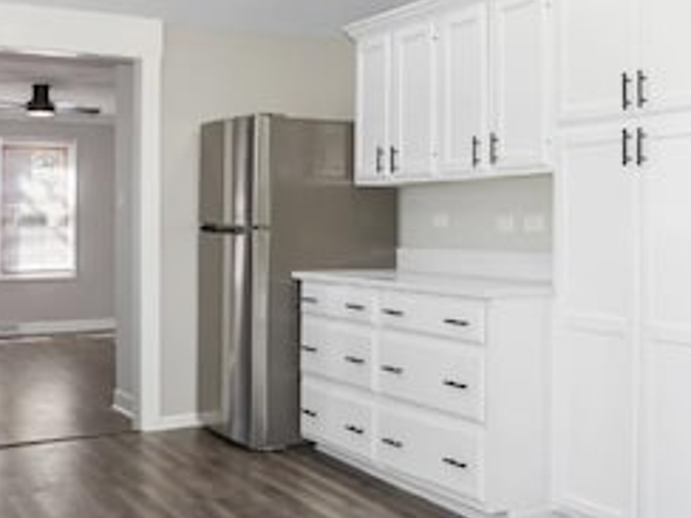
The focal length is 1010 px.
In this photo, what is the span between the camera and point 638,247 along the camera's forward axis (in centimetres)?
355

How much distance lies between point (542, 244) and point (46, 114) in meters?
6.36

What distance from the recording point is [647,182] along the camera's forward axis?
351 cm

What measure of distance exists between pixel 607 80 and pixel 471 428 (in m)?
1.47

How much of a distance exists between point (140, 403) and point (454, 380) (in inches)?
94.9

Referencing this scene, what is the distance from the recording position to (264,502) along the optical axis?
4.46 metres

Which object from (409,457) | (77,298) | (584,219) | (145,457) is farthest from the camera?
(77,298)

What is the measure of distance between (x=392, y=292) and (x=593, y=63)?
1.43 meters

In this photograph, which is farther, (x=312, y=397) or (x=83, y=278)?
(x=83, y=278)

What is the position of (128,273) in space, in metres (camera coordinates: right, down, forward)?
(-1.31, 0.08, 6.26)

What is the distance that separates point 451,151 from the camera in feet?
15.4

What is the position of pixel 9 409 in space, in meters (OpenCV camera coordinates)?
(-2.16, 0.97, 6.71)

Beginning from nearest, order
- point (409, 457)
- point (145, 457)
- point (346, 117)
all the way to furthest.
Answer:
point (409, 457), point (145, 457), point (346, 117)

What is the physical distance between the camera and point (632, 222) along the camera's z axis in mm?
3563

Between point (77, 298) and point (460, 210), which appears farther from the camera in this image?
point (77, 298)

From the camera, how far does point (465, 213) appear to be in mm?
5290

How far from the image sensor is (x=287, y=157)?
544 cm

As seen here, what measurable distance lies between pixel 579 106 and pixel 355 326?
5.41 feet

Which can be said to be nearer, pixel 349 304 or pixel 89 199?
pixel 349 304

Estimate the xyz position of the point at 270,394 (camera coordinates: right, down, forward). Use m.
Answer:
(-0.39, 0.72, 5.41)

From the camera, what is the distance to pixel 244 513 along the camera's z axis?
4286 millimetres

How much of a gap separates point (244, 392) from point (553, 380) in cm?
201

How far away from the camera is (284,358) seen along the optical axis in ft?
17.9
